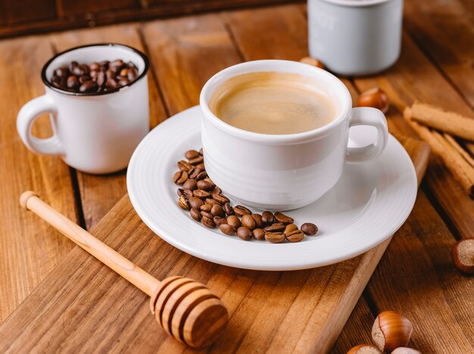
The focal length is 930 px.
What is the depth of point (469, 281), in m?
0.509
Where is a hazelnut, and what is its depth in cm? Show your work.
Pixel: (391, 330)
Endpoints: (372, 339), (410, 322)
Apparent span = sqrt((410 - 372)^2 + (339 - 322)^2) = 42 px
Actual span ≈ 2.1 cm
Depth = focal length * actual span / apparent span = 930 * 2.1 / 42 = 46.5 cm
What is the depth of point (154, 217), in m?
0.497
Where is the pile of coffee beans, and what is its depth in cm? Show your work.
Pixel: (227, 214)
Endpoints: (173, 178), (298, 241)
Apparent span = sqrt((298 - 173)^2 + (241 - 178)^2) = 140 px
Actual span ≈ 7.7 cm
Depth = focal length * actual span / apparent span = 930 * 7.7 / 140 = 51.1 cm
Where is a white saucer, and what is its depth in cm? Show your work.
Pixel: (333, 212)
Endpoints: (129, 192), (406, 215)
Apparent span = sqrt((406 - 129)^2 + (215 - 192)^2) = 278 px
Actual span ≈ 15.3 cm
Depth = focal length * actual span / apparent span = 930 * 15.3 / 278 = 51.2 cm
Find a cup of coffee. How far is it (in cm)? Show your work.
Pixel: (282, 132)
Endpoints: (201, 129), (388, 135)
Apparent span = sqrt((388 - 201)^2 + (135 - 129)^2) = 187 px
Actual span ≈ 10.2 cm
Depth = focal length * actual span / apparent span = 930 * 10.2 / 187 = 50.7 cm
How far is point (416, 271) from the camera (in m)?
0.517
